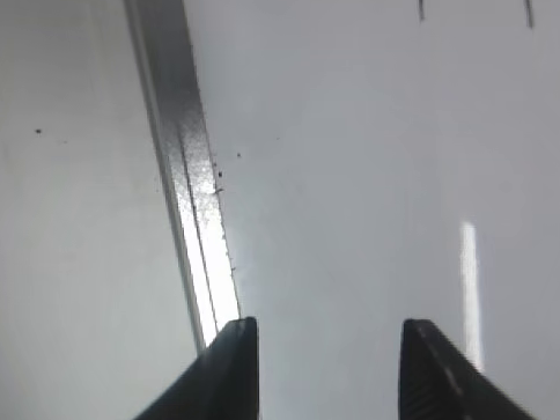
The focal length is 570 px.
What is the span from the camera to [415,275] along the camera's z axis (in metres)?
0.277

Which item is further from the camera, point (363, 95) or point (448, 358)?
point (363, 95)

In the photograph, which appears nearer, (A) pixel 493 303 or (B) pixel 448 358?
(B) pixel 448 358

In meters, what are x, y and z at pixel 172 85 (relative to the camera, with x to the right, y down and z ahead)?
(-0.042, -0.049, 0.226)

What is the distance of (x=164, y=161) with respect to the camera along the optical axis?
9.07 inches

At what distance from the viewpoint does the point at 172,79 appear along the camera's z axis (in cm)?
22.5

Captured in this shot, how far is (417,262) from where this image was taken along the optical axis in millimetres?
276

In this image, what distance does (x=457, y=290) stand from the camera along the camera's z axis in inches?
11.30

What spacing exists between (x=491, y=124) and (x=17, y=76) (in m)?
0.207

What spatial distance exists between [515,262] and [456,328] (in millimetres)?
47

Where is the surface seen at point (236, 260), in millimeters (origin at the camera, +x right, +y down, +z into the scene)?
(-19, 22, 247)

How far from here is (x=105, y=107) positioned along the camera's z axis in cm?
22.0

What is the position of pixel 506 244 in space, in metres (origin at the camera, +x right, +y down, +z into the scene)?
(0.118, 0.018, 0.292)

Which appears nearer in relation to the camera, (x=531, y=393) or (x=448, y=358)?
(x=448, y=358)

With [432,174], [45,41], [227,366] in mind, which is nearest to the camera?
[227,366]

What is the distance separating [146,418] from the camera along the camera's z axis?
82 mm

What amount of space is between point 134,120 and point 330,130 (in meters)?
0.083

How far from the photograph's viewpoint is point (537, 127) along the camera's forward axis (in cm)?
28.5

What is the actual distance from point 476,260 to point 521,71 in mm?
97

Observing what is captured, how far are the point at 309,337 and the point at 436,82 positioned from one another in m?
0.132

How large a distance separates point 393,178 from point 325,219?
38mm

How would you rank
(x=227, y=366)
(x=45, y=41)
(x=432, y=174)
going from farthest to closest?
(x=432, y=174) > (x=45, y=41) > (x=227, y=366)

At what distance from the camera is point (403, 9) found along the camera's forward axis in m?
0.249
